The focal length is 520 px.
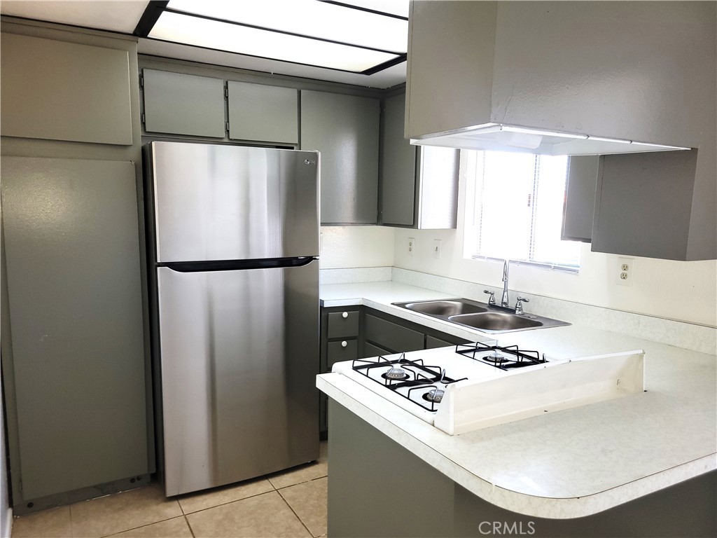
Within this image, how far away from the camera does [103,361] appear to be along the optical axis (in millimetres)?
2521

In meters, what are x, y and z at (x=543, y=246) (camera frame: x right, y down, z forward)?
(1.01, -0.12, 2.86)

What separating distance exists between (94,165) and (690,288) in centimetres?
263

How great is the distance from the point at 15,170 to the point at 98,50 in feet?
2.15

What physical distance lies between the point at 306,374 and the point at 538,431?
175cm

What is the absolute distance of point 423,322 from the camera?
265 cm

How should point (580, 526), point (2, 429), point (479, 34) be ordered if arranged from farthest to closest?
point (2, 429), point (580, 526), point (479, 34)

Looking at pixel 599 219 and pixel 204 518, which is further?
pixel 204 518

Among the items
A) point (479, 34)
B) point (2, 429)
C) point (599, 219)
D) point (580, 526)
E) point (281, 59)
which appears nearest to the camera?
point (479, 34)

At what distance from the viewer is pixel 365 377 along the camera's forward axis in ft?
5.42

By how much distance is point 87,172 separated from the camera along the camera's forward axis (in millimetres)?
2396

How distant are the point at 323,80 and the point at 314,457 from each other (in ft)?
7.33

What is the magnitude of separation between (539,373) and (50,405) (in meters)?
2.21

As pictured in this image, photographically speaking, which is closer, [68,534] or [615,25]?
[615,25]

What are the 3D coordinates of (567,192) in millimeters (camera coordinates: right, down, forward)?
(799, -293, 1996)

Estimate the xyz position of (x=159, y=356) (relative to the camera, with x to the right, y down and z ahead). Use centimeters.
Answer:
(-95, 42, 248)

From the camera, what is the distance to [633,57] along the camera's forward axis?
3.80 ft

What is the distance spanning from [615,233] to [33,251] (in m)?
2.34

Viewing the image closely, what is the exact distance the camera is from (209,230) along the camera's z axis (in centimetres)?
248

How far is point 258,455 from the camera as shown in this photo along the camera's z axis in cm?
276

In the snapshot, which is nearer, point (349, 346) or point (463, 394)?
point (463, 394)

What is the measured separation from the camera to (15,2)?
2.02m

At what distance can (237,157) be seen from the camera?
2.51m
